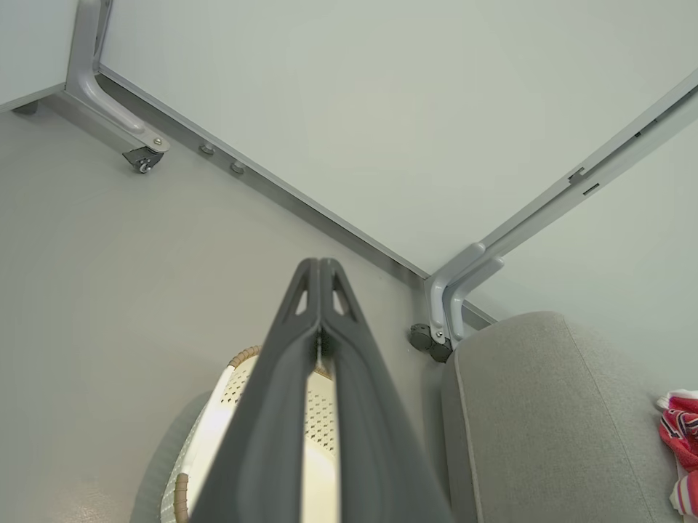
Based on this photo, what's the distance between the spot at (516,495) and the spot at (623,75)?
A) 44.5 cm B) 72.0 cm
B
Based on this photo, what's the distance between the spot at (203,122) and the spot at (188,156)?
A) 9.7 cm B) 18.2 cm
A
Based on this photo, what's the distance between the spot at (505,45) and the spot at (431,293)?
A) 101.7 cm B) 56.2 cm
B
Is the spot at (505,45) further back in the scene than the spot at (447,393)?
A) No B) Yes
A
What is the distance between the camera and the spot at (516,495)?
A) 24.5 cm B) 52.2 cm
B
From this vantage point, how far off is the spot at (203,122)?
A) 74.4 cm B) 158.1 cm
A
distance from camera to the spot at (431,293)?
A) 46.2 cm B) 22.5 cm C) 94.8 cm
C
